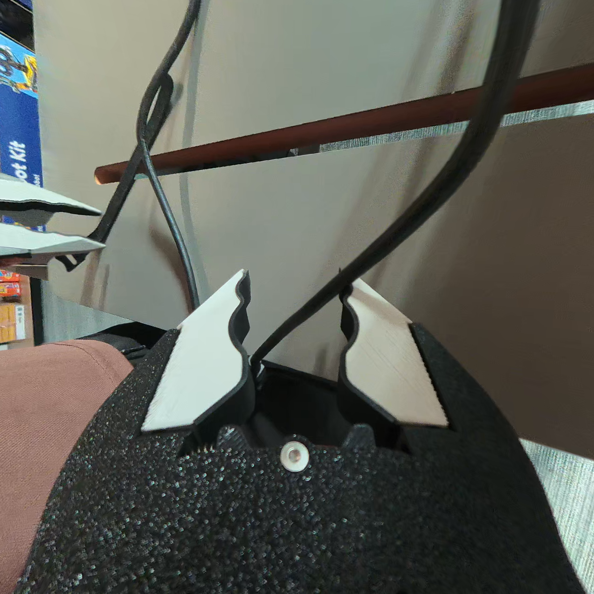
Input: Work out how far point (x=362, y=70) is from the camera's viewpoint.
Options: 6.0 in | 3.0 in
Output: 6.0 in
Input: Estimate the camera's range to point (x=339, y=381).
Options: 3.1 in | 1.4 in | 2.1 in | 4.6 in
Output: 3.1 in
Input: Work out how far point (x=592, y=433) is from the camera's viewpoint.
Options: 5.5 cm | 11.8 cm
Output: 11.8 cm
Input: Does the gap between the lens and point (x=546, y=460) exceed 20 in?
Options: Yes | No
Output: Yes
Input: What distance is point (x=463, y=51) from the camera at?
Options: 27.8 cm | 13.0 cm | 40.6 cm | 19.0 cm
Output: 13.0 cm
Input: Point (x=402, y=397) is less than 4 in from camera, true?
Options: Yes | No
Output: Yes
